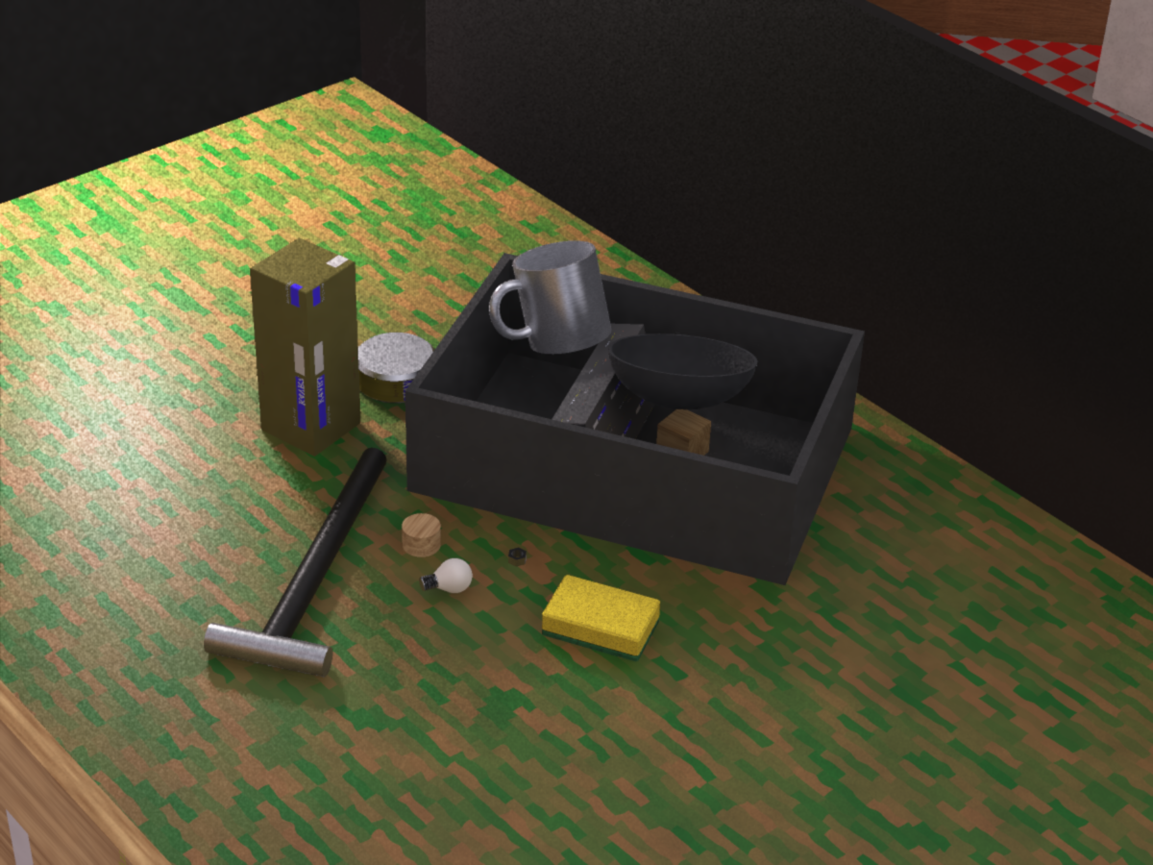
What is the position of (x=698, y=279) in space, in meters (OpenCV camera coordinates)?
(0.146, -0.184, 2.602)

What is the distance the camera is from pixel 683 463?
1.965 m

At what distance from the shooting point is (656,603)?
6.371 ft

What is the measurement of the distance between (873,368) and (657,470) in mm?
522

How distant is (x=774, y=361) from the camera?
217.7cm

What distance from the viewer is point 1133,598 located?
200.7cm

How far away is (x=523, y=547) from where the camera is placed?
203.9 centimetres

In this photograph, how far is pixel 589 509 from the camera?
203.5cm

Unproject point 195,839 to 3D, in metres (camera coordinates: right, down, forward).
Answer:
(-0.306, 0.327, 1.738)

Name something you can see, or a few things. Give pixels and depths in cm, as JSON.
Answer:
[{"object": "can", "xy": [391, 364], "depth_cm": 220.8}, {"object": "cylinder", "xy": [421, 534], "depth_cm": 201.3}]

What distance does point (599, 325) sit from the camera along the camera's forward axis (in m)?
2.134

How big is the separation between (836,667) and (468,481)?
399 millimetres

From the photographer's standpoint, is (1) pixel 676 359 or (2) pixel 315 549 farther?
(1) pixel 676 359

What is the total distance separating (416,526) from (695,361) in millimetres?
332

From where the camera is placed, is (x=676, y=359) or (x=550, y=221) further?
(x=550, y=221)

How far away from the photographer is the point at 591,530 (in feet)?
6.722

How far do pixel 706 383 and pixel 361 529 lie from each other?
35.5 cm

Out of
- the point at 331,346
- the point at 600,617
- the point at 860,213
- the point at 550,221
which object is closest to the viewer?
the point at 600,617
